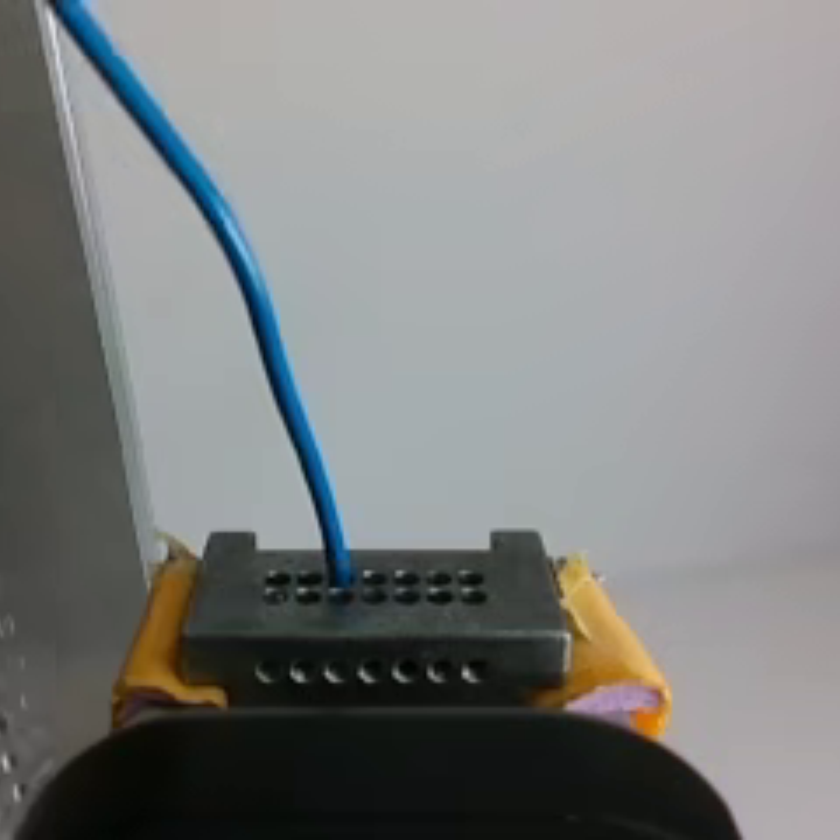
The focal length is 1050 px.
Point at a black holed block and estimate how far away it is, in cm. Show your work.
Position in the image: (379, 607)
Edge pixels: (187, 619), (561, 619)
Span in pixels = 561 - 187 = 374 px
True span ~ 4.2 cm
Depth = focal length * true span / span in pixels = 1050 * 4.2 / 374 = 11.8 cm
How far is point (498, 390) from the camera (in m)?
1.193
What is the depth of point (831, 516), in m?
1.453
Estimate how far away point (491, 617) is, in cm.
11.7
